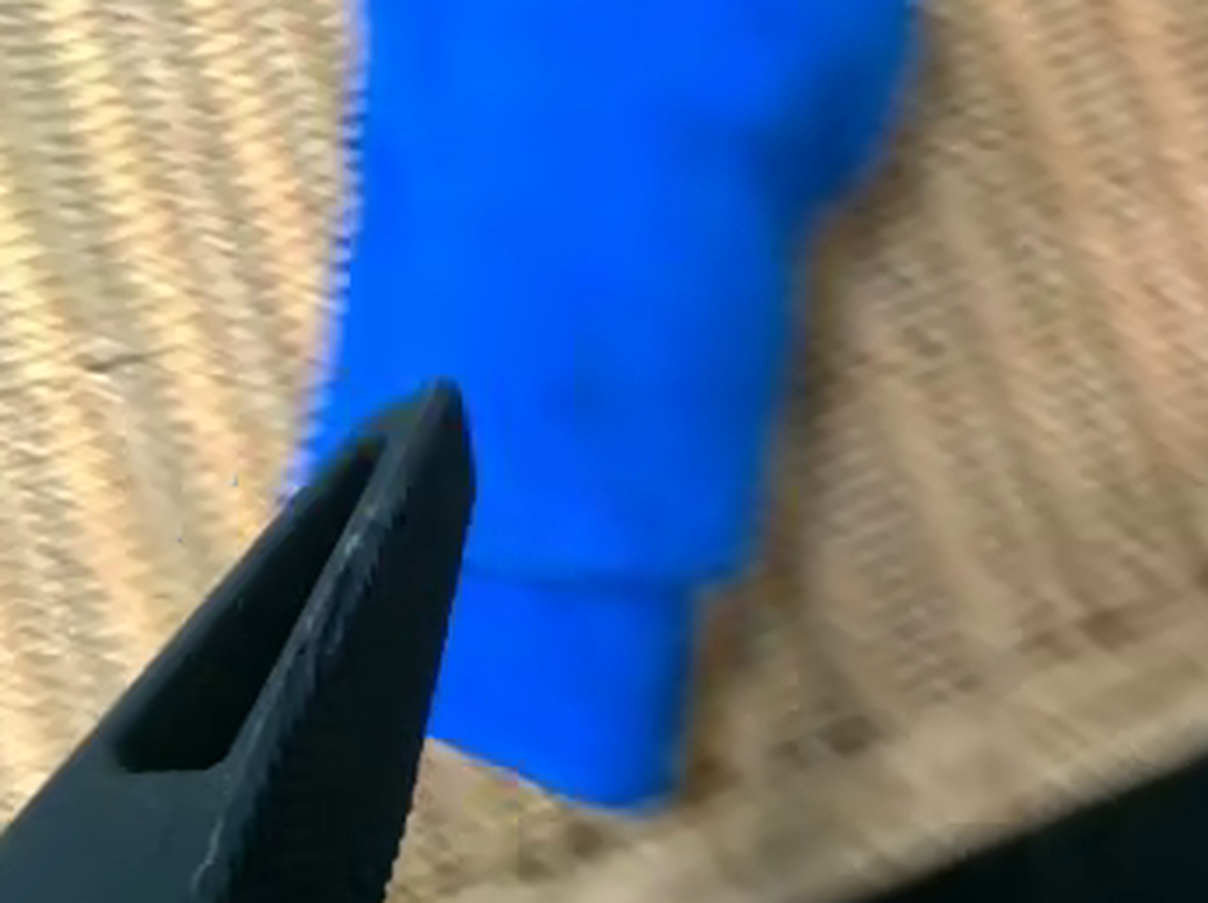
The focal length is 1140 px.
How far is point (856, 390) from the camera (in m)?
0.255
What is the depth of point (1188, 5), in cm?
26.9
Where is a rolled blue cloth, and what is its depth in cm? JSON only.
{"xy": [625, 201], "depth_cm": 20.1}
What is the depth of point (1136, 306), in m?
0.261
